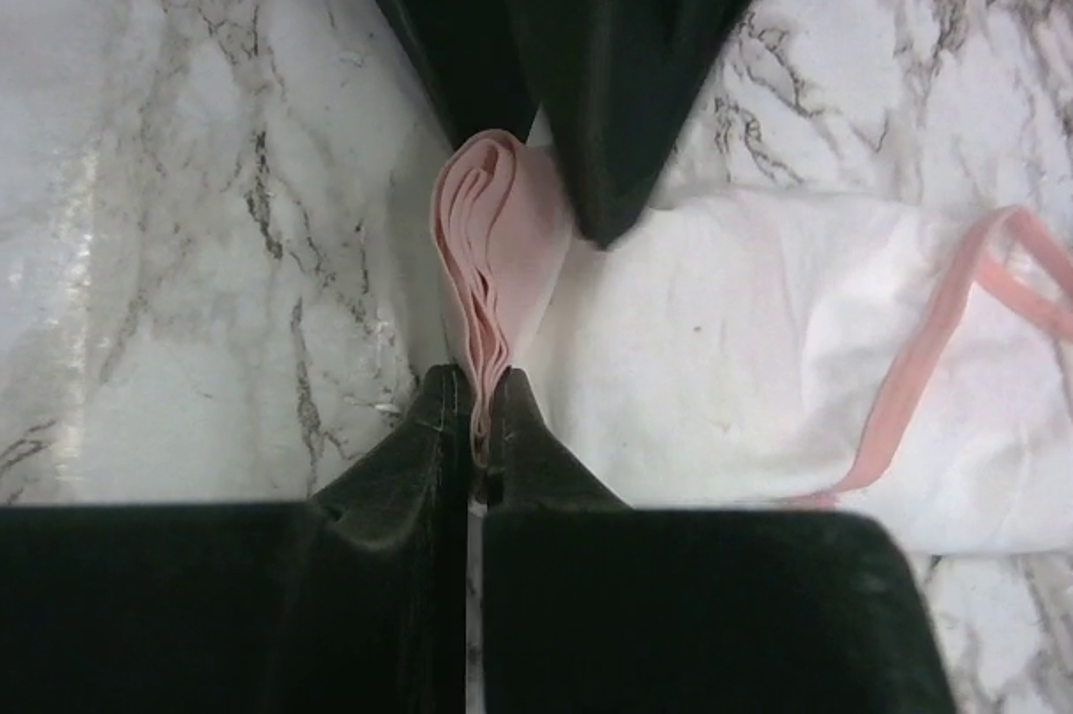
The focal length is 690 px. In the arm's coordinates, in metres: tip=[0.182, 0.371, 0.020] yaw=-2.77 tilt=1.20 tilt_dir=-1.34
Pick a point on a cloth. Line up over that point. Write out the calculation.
Cloth: at (768, 348)
Spot straight below the gripper: (475, 392)
Gap right in the image ~ 0.075 m
Gap up in the image ~ 0.013 m
Image right, in the arm's axes = (cos(yaw), sin(yaw)) = (cos(-2.77), sin(-2.77)) = (-0.932, -0.363)
Image up, in the arm's axes = (-sin(yaw), cos(yaw)) = (0.363, -0.932)
Move = gap right * image right + gap up * image up = 0.075 * (-0.932, -0.363) + 0.013 * (0.363, -0.932) = (-0.065, -0.039) m
New position = tip + move = (0.182, 0.371) + (-0.065, -0.039) = (0.117, 0.332) m
Distance to move = sqrt((-0.065)**2 + (-0.039)**2) = 0.076 m
Lined up before the move (within 0.02 m)? 0.076 >= 0.02, so no
